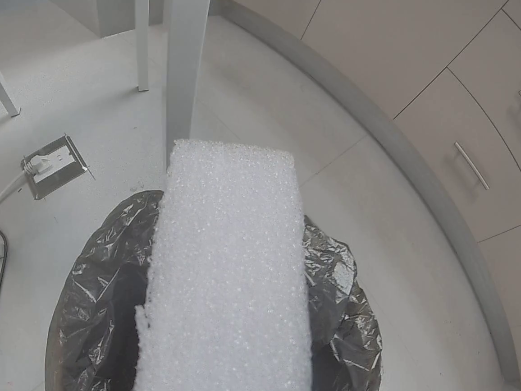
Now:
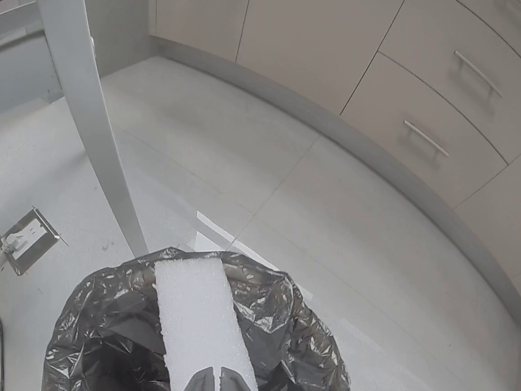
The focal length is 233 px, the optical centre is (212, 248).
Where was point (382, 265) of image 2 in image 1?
[400, 277]
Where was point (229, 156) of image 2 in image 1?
[276, 130]
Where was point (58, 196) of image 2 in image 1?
[93, 128]
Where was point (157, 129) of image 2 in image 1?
[209, 86]
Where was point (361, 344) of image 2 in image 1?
hidden
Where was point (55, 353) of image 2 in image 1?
[84, 269]
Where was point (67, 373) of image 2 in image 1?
[94, 295]
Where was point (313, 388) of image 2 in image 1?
[356, 369]
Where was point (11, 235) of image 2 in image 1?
[36, 157]
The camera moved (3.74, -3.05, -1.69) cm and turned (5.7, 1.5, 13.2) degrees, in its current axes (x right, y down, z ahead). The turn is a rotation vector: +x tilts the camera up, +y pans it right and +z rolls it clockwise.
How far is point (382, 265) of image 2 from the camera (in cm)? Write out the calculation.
Same point in image 1: (400, 277)
Lens distortion: too large to triangulate
Estimated depth ~ 51.1 cm
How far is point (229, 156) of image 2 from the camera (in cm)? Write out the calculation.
Same point in image 1: (276, 130)
Lens distortion: too large to triangulate
Estimated depth ~ 59.0 cm
